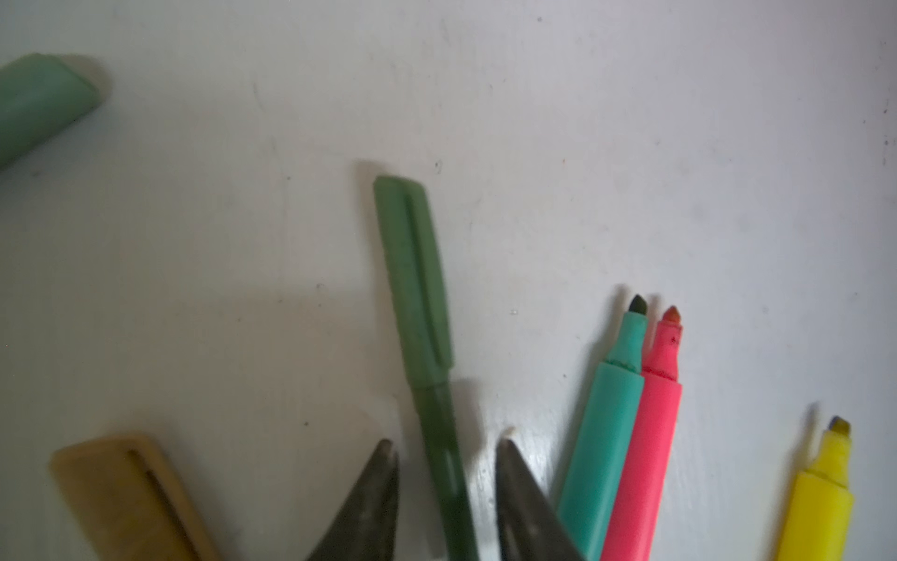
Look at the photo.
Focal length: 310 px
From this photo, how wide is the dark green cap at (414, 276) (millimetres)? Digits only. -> 16
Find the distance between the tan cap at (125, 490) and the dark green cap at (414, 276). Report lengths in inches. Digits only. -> 3.4
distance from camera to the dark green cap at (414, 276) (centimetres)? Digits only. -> 9.5
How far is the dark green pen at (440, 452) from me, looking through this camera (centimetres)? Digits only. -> 9.6
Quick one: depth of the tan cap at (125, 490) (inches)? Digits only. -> 3.0
